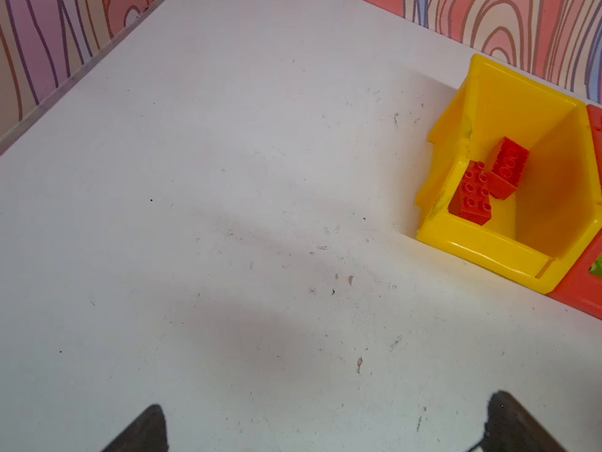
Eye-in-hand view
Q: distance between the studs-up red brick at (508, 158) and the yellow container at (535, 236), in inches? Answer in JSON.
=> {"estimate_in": 4}
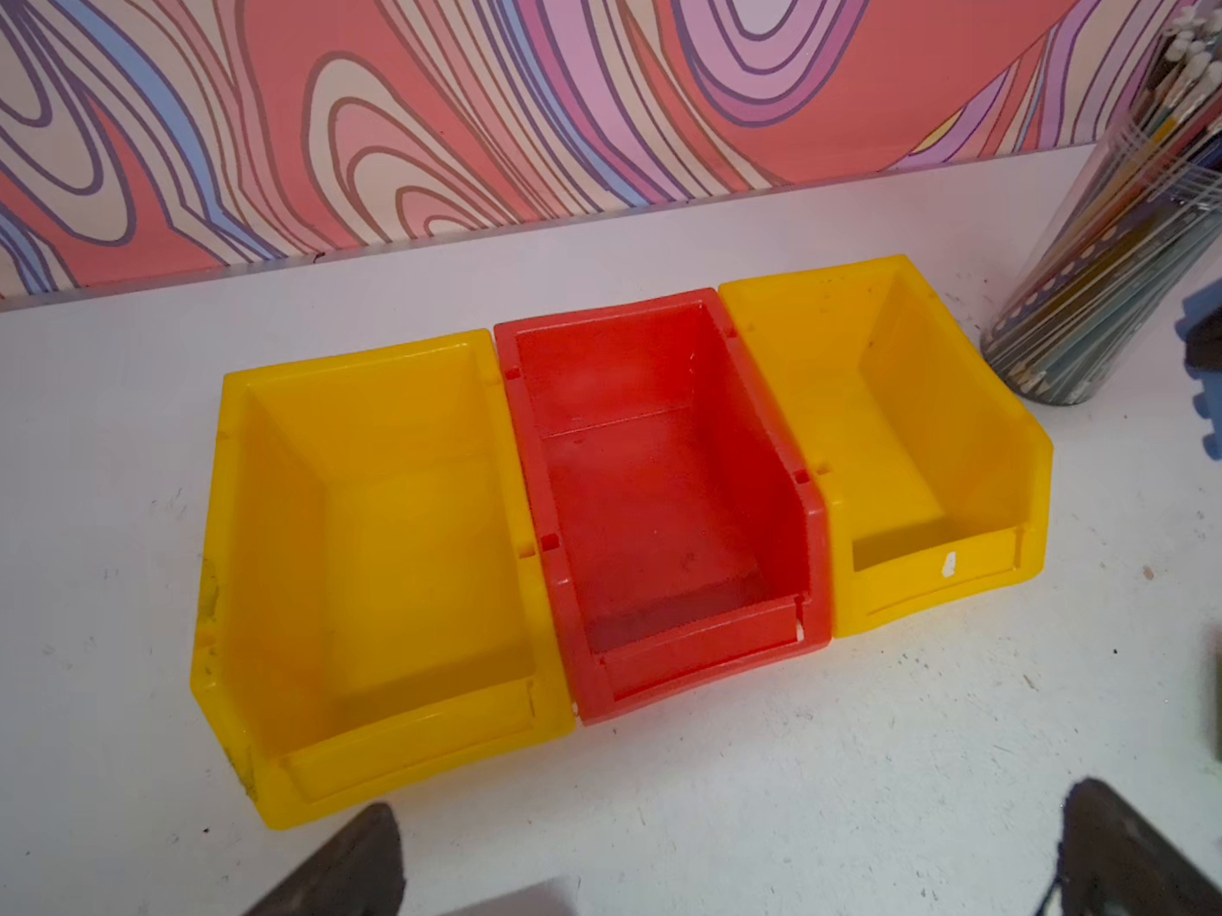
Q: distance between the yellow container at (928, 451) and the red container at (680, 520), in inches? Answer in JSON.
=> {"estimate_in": 6}
